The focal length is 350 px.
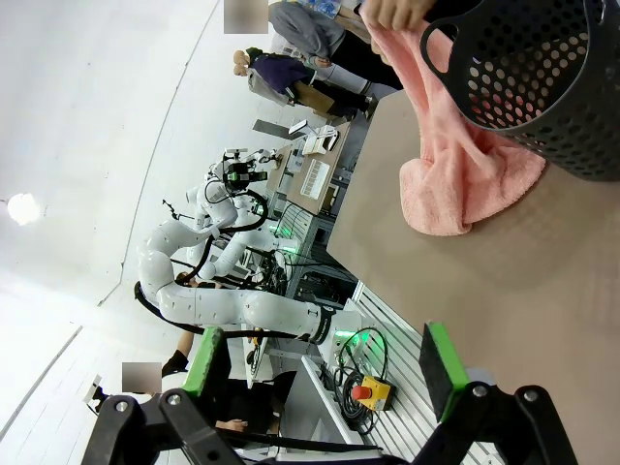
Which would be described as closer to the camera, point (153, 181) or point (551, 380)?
point (551, 380)

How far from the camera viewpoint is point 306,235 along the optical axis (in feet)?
7.545

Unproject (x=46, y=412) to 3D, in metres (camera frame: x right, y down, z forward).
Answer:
(-1.986, 1.301, 1.843)

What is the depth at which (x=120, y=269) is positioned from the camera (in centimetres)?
366.5

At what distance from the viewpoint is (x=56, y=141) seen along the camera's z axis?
3.023 m

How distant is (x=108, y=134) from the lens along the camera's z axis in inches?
125.04

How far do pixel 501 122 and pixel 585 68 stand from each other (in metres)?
0.200

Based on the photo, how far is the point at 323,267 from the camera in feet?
7.748

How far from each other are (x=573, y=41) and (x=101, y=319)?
4441 mm

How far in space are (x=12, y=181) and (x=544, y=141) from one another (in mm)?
4638

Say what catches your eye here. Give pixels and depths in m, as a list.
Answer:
- towel [455, 174]: 0.555 m
- basket [542, 78]: 0.391 m

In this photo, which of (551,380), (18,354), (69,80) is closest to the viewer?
(551,380)

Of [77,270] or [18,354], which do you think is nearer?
[18,354]

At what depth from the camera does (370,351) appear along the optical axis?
103.9 centimetres

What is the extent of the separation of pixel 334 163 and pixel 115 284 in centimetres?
311.5

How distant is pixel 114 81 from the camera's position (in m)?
2.998

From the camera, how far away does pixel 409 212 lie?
2.342 feet

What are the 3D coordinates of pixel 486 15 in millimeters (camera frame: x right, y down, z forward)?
(234, -297, 356)
